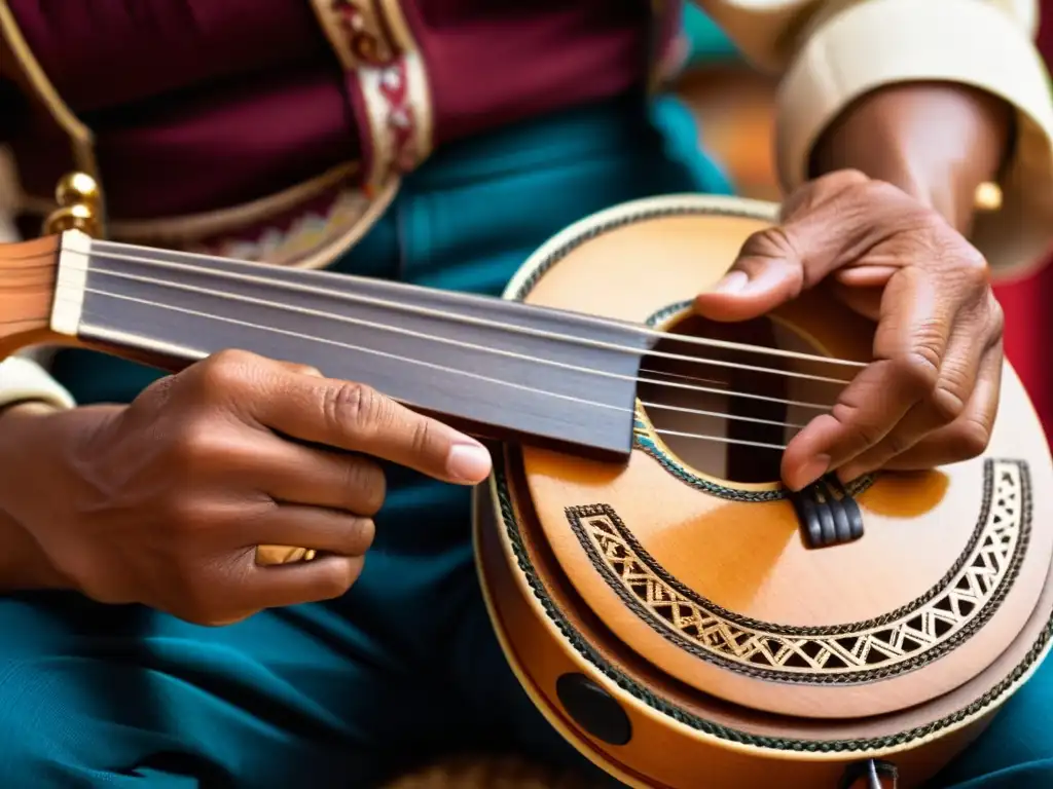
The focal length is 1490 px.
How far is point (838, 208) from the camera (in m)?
0.573
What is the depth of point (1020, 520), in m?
0.547
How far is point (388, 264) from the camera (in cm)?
65.7
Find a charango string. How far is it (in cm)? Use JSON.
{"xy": [475, 321], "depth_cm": 54.2}
